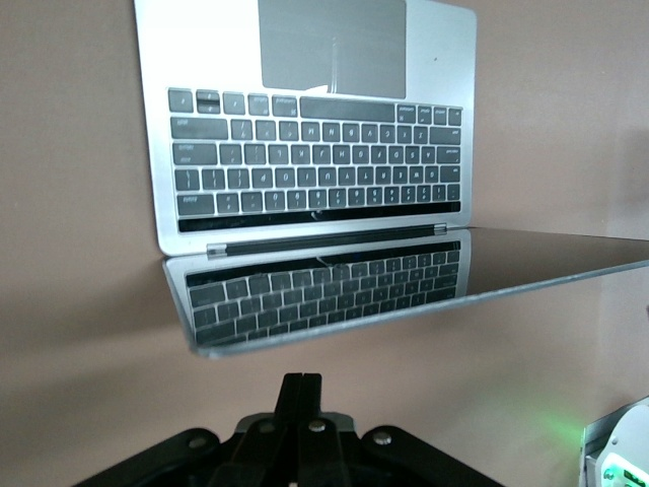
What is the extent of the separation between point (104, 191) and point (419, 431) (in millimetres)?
389

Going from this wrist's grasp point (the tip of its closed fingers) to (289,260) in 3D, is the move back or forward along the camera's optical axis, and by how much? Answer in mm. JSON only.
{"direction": "forward", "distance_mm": 113}

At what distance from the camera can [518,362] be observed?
1.615ft

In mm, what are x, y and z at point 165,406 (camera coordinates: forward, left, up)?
(308, 128, -125)

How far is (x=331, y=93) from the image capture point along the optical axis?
32.4 cm

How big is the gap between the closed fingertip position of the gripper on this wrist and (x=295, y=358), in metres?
0.193

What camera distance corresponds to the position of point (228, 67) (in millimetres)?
287

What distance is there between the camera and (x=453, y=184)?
39.3 cm

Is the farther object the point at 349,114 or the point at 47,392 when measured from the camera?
the point at 349,114

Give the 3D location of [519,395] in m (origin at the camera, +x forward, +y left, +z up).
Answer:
(0.502, -0.247, -0.190)

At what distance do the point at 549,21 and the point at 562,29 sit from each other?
0.076 ft

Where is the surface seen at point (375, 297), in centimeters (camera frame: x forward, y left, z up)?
(17.8, -2.2, -2.3)

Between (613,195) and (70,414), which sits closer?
(70,414)

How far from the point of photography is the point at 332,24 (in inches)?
12.47

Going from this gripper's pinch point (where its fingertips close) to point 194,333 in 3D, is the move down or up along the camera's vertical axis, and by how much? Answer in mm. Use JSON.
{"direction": "up", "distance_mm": 31}

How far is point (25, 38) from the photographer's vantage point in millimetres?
240

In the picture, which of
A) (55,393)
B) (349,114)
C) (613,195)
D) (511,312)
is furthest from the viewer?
(613,195)

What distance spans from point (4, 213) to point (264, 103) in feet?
0.617

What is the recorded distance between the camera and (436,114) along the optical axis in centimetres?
37.2

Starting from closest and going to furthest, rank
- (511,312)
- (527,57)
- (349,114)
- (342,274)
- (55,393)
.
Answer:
(342,274)
(55,393)
(349,114)
(527,57)
(511,312)

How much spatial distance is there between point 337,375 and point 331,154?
20.6cm

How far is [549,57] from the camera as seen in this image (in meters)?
0.436

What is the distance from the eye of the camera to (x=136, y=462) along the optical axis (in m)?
0.101

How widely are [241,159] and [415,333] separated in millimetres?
247

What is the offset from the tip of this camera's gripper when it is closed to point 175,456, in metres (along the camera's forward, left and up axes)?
(-0.061, 0.030, 0.007)

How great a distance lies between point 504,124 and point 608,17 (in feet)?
0.690

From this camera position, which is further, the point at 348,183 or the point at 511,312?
the point at 511,312
